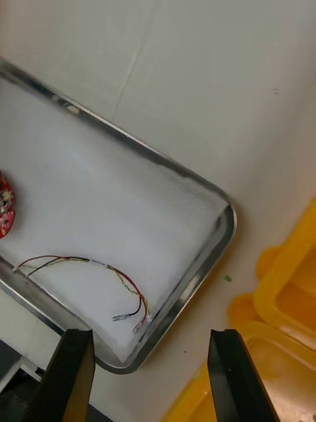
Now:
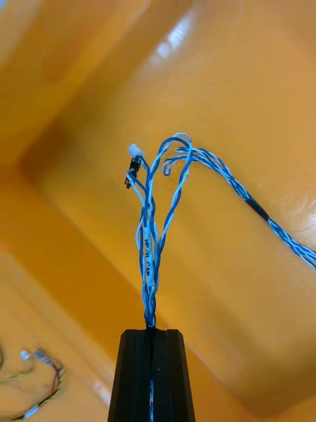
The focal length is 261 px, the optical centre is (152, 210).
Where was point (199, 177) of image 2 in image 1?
out of view
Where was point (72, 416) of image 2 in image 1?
out of view
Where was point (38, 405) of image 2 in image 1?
out of view
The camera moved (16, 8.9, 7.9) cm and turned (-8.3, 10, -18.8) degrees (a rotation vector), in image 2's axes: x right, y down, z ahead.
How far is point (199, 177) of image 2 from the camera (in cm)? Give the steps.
Match in image 1: out of view, so can't triangulate
Estimated depth ≈ 18.4 cm
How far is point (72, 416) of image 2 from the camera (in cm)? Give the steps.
Match in image 1: out of view, so can't triangulate
Estimated depth ≈ 26.8 cm
